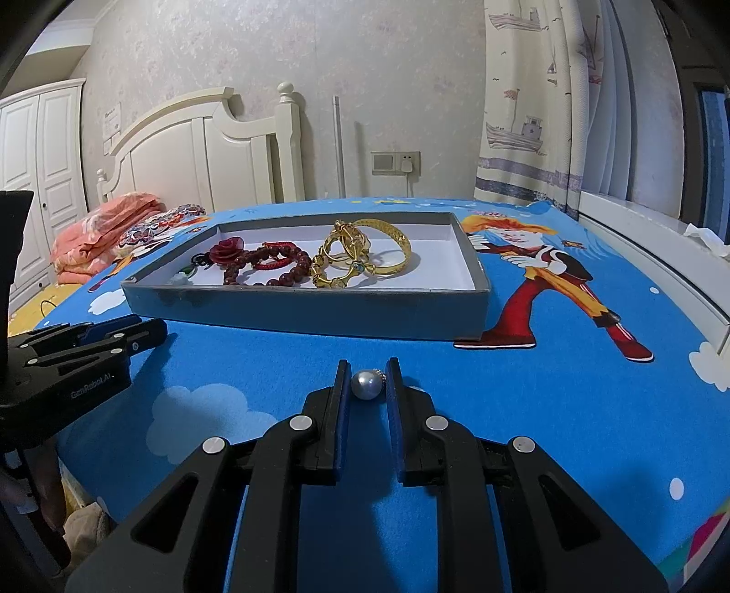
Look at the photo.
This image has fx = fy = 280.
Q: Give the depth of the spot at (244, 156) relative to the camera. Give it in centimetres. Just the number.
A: 94.0
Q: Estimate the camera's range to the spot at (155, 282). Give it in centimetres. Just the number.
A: 22.4
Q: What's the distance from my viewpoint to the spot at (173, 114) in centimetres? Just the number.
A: 85.1
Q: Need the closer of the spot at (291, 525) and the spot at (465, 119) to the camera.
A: spot at (291, 525)
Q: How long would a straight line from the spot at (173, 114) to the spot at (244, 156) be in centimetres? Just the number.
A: 50.9
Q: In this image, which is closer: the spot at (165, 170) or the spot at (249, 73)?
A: spot at (249, 73)
